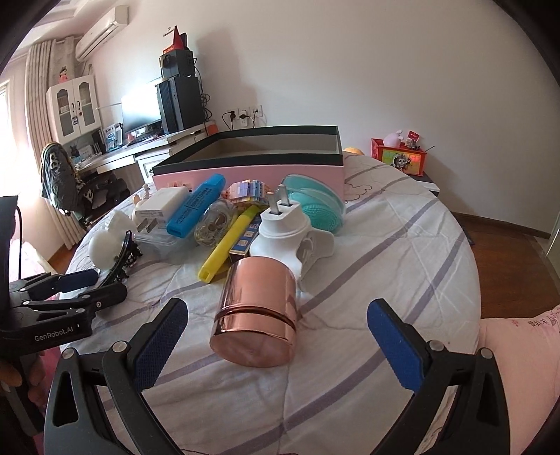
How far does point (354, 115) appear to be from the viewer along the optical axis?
3.747ft

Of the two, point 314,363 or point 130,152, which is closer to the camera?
point 314,363

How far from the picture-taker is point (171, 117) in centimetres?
106.6

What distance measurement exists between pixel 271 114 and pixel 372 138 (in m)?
0.680

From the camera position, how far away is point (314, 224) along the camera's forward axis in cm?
18.7

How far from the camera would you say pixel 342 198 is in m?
0.245

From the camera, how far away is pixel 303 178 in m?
0.191

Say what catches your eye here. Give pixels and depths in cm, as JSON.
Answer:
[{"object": "yellow highlighter", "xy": [228, 245], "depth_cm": 17.7}, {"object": "rose-gold metal cylinder", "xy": [257, 311], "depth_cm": 9.7}, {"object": "blue highlighter", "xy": [196, 206], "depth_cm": 19.3}, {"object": "quilted bed", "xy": [403, 245], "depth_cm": 17.4}, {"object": "open pink box", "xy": [245, 174], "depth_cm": 25.4}]

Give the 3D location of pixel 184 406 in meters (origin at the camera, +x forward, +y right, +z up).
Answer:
(0.085, -0.051, -0.093)

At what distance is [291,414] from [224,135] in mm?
512

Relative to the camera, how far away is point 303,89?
1117 millimetres

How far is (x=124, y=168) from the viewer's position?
5.847 feet

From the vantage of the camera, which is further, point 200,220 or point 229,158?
point 229,158

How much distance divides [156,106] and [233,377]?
68.93 inches

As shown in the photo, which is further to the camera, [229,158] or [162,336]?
[229,158]

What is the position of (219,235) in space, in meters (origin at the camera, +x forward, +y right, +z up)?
(0.193, -0.051, 0.004)

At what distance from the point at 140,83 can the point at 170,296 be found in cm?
206.0

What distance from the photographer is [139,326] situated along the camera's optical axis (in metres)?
0.129
